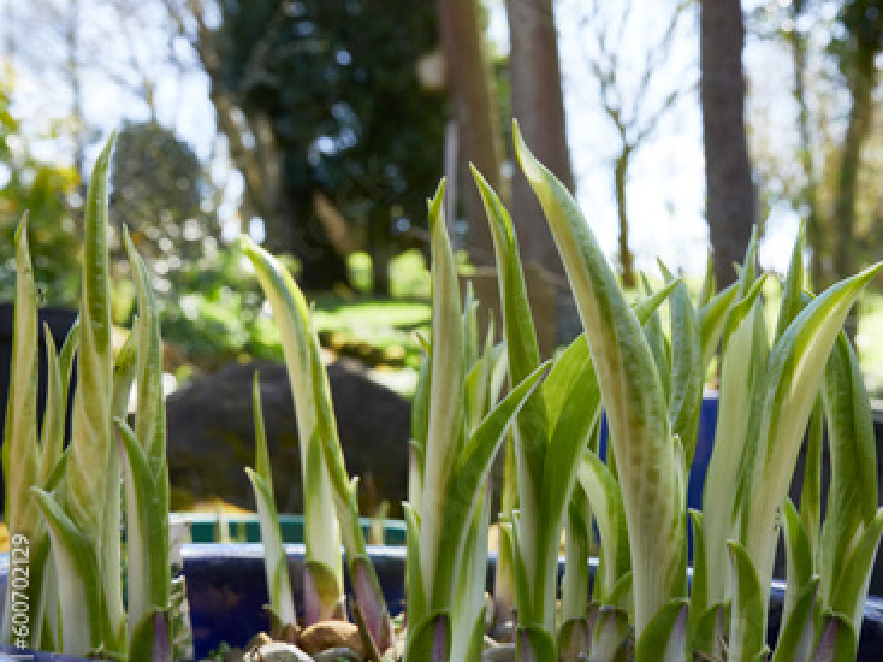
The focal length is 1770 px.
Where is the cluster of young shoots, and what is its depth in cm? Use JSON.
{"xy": [638, 477], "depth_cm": 65.1}
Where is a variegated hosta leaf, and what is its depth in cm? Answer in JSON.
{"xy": [621, 393], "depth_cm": 64.1}
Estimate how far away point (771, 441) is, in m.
0.671
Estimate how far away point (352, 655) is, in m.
0.755
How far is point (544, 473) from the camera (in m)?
0.682
